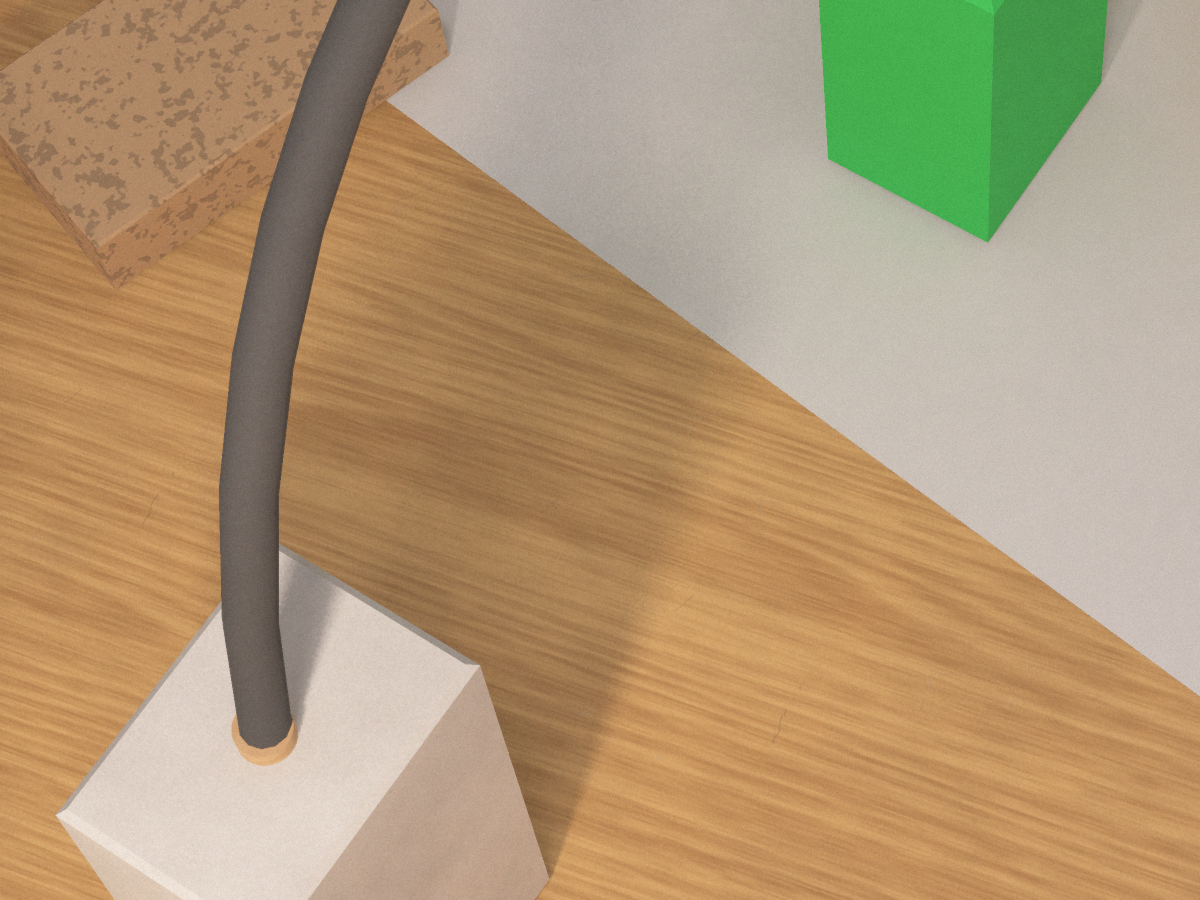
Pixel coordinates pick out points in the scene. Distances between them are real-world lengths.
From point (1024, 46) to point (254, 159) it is 21.6 centimeters.
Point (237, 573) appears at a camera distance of 62.1 centimeters.
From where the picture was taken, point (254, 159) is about 88.6 centimeters away.
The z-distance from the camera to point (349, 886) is 67.7 centimeters.
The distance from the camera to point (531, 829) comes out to 76.7 centimeters.
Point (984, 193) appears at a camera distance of 84.7 centimeters.
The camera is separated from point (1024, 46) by 80.7 centimeters.
